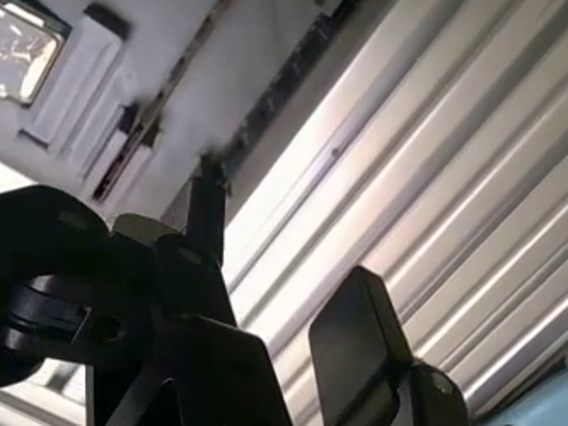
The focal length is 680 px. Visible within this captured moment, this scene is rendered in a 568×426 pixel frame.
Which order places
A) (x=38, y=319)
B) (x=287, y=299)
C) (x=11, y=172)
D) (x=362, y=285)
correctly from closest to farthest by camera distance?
(x=38, y=319) → (x=362, y=285) → (x=11, y=172) → (x=287, y=299)

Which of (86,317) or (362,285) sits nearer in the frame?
(86,317)

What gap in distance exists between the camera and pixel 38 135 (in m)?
0.26

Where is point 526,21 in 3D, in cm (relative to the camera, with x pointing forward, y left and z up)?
(27.2, -9.3, 7.4)

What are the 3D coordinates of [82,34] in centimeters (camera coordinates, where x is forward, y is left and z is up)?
(24.6, 7.3, 6.4)

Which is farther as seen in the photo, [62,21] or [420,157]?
[420,157]

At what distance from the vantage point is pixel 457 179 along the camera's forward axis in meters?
0.30

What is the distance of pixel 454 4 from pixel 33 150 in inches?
6.85

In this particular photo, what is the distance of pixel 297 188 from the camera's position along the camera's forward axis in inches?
11.63

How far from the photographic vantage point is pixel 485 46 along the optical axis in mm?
275

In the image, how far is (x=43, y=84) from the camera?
25.4 centimetres

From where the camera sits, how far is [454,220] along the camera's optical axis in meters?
0.31

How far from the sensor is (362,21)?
25.8 centimetres

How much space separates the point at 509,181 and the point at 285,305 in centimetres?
11.5

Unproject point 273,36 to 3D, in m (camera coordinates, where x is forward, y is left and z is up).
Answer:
(0.258, 0.004, 0.065)

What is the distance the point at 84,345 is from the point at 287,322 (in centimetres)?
23.0

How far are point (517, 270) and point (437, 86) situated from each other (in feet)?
0.33

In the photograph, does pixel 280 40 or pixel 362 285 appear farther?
pixel 280 40

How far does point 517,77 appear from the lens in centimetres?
28.2

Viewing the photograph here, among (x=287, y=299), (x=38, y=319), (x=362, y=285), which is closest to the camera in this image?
(x=38, y=319)

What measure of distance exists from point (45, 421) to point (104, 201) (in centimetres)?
15.2

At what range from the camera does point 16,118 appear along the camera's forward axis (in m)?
0.26

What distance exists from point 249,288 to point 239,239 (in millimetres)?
27
